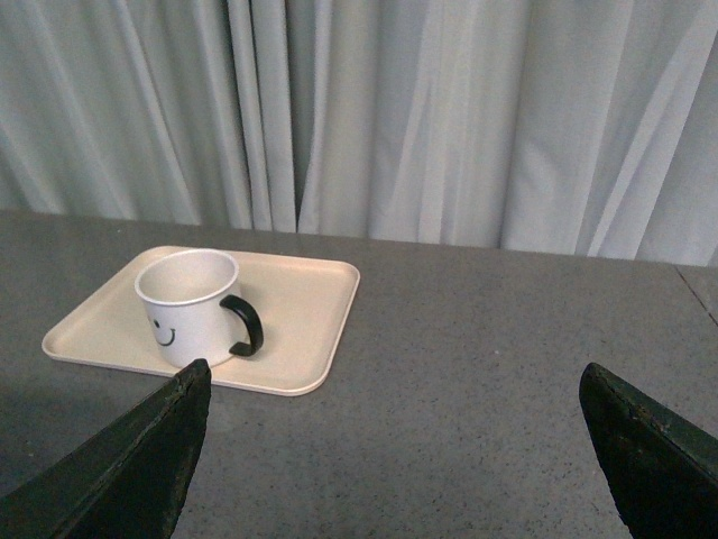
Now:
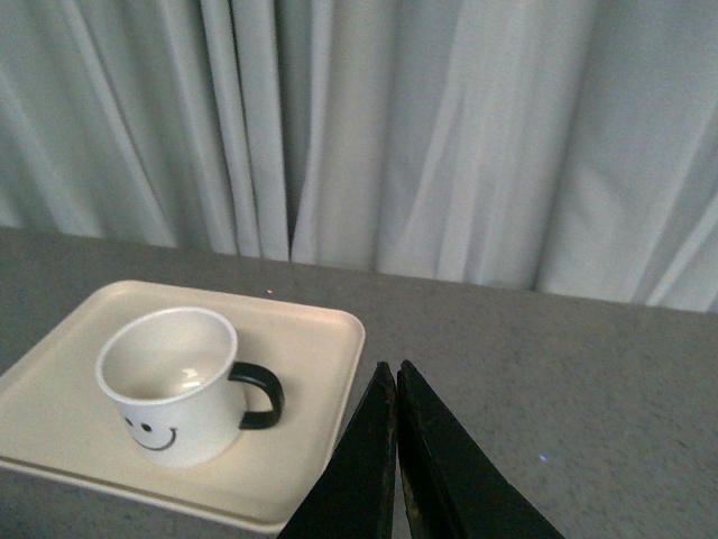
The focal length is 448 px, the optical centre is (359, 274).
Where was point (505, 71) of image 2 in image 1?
[461, 68]
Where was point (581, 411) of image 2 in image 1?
[529, 324]
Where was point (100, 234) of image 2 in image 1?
[136, 217]
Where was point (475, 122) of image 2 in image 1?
[441, 109]
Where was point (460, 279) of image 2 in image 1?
[437, 241]
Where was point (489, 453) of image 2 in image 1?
[456, 349]
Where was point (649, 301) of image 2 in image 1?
[588, 253]
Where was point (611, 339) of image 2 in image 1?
[557, 279]
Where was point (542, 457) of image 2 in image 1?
[496, 351]
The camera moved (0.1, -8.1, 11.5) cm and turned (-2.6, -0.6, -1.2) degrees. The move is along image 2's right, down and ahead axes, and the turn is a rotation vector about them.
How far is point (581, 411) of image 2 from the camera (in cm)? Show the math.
Same point in image 1: (529, 324)
Lens distortion: small
Without the rotation = (529, 324) rotated by (2.6, 0.6, 1.2) degrees = (533, 307)
Parallax in y = 307 − 411 = -104 px
Pixels from centre = 307 − 274 = 33 px
Depth = (focal length × move down − pixels from centre × move ahead) / parallax = (448 × (-8.1) − 33 × 11.5) / (-104) = (-3628.8 − 379.5) / (-104) = -4008.3 / (-104) = 38.5 cm
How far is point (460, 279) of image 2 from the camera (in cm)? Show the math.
Same point in image 1: (437, 241)
Lens distortion: small
Without the rotation = (437, 241) rotated by (2.6, 0.6, 1.2) degrees = (443, 222)
Parallax in y = 222 − 279 = -57 px
Pixels from centre = 222 − 274 = -52 px
Depth = (focal length × move down − pixels from centre × move ahead) / parallax = (448 × (-8.1) − (-52) × 11.5) / (-57) = (-3628.8 − (-598)) / (-57) = -3030.8 / (-57) = 53.2 cm
